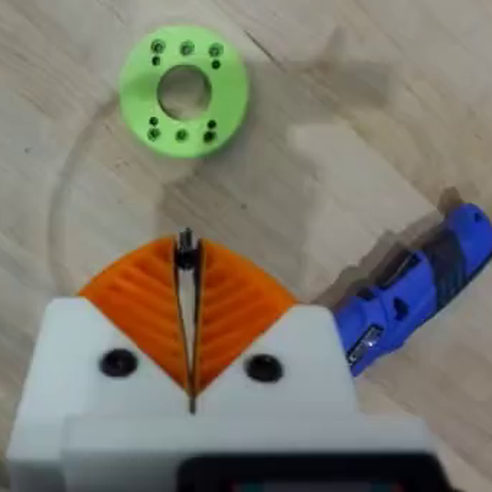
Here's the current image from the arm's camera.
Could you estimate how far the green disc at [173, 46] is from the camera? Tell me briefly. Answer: Along the camera's viewing axis, the green disc at [173, 46] is 34.8 cm out.
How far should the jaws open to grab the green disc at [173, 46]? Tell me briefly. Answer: To fit around the green disc at [173, 46], the fingers should spread 8.7 cm.
